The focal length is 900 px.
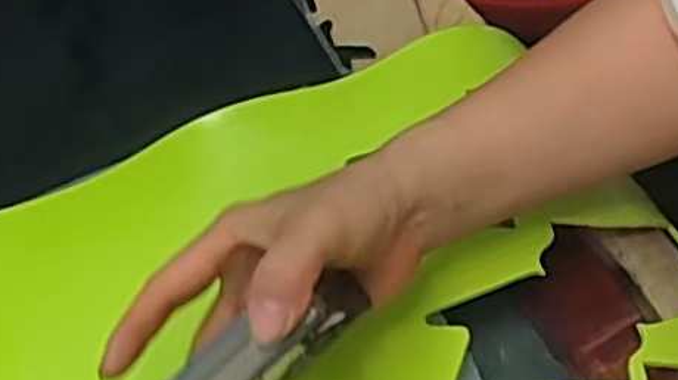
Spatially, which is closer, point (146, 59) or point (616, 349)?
point (616, 349)

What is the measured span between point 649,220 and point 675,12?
0.130 m

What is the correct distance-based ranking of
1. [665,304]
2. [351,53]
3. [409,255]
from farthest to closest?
[351,53] > [665,304] > [409,255]

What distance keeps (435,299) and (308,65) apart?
22.2 cm

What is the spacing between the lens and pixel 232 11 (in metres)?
0.631

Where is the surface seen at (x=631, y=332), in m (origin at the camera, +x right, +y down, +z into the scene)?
(0.154, 0.075, 0.467)

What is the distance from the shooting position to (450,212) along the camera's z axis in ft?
1.301

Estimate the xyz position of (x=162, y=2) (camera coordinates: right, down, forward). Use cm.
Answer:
(-12.4, -13.3, 64.2)

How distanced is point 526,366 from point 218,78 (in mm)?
289

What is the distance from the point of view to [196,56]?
616 millimetres

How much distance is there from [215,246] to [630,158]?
197 mm

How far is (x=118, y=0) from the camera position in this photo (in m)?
0.645

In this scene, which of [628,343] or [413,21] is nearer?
[628,343]

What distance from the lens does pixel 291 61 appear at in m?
0.608

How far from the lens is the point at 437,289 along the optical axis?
44.3 cm

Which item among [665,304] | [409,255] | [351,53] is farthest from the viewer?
[351,53]

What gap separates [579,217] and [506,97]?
9.4cm

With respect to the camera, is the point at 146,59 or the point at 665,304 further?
the point at 146,59

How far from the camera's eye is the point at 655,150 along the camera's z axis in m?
0.425

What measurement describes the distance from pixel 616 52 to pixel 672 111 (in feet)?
0.135

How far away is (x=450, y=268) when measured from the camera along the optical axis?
1.466ft

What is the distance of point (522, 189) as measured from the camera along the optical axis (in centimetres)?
40.5

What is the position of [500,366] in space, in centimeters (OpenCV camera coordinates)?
(8.3, 9.0, 46.1)
